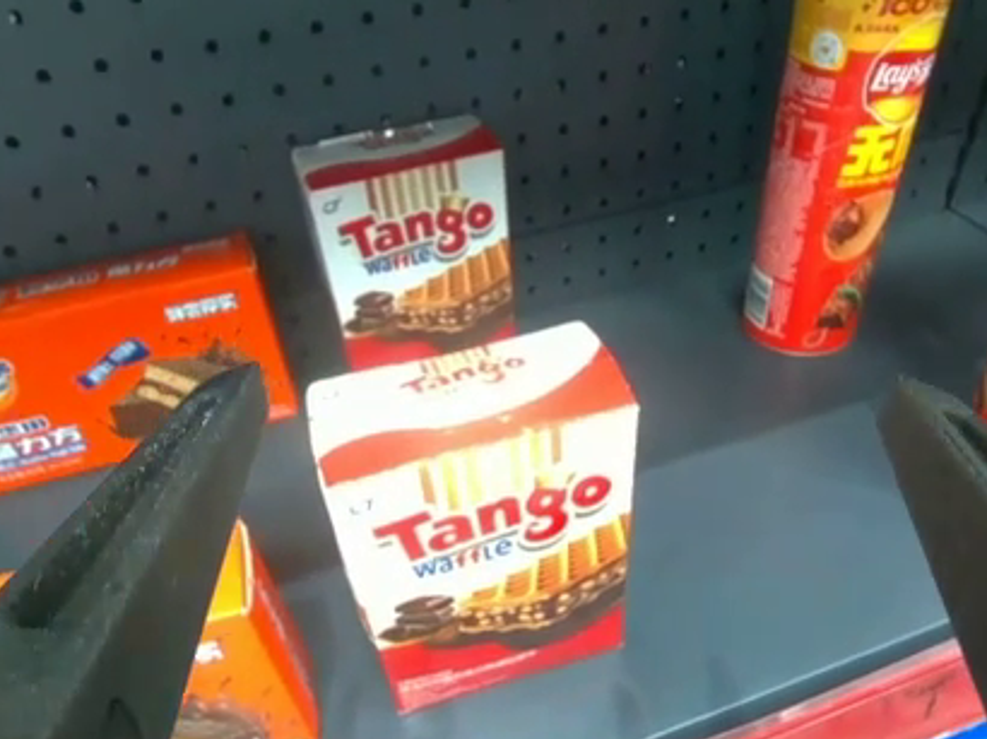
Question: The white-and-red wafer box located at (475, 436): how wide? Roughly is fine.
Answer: 4 in

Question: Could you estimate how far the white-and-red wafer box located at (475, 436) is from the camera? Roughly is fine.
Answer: The depth is 9 in.

